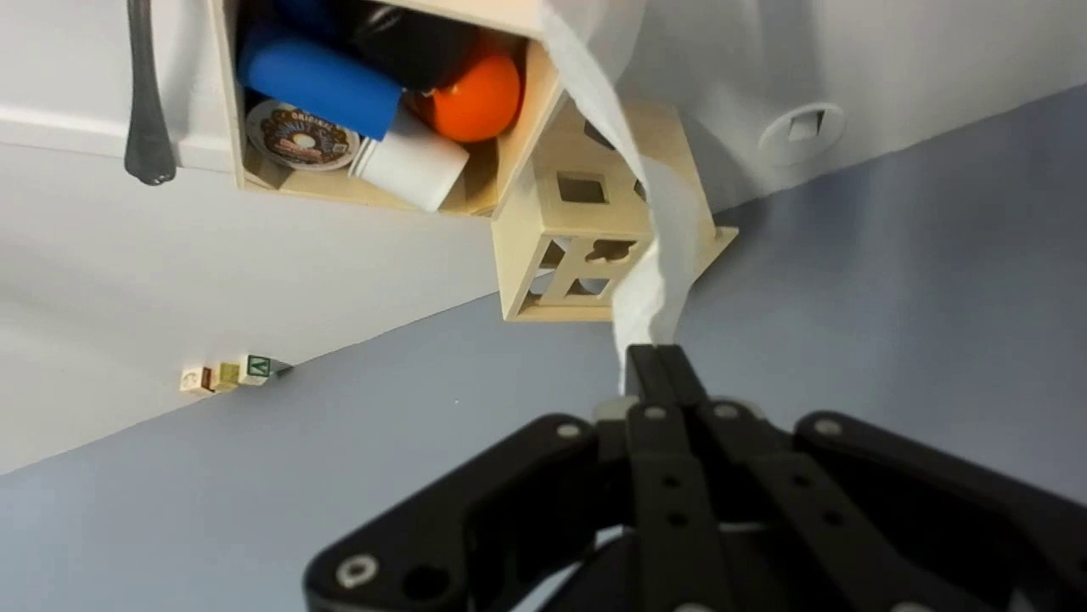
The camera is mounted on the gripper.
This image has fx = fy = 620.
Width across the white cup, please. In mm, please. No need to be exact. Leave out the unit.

40

